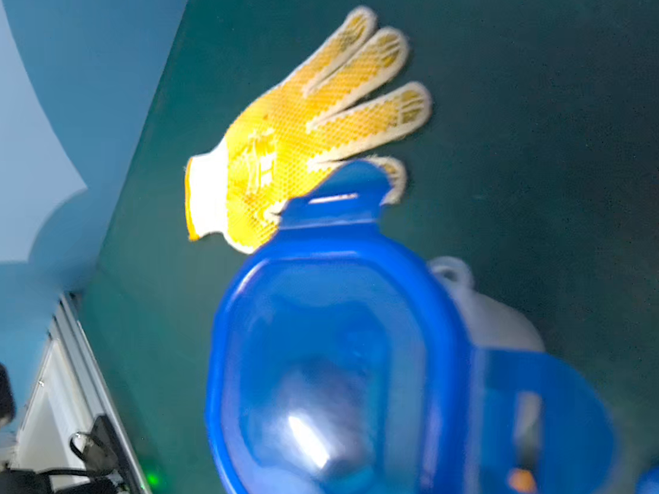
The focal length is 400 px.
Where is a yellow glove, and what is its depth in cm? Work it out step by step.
Location: (289, 140)
Edges: (205, 234), (408, 48)
Size in the image = sqrt((408 - 205)^2 + (234 - 48)^2) = 275 px
Actual size ≈ 20.8 cm
Distance = focal length * actual size / size in the image = 400 * 20.8 / 275 = 30.3 cm
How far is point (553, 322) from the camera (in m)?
0.19
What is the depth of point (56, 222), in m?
0.53
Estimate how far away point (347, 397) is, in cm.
10.4
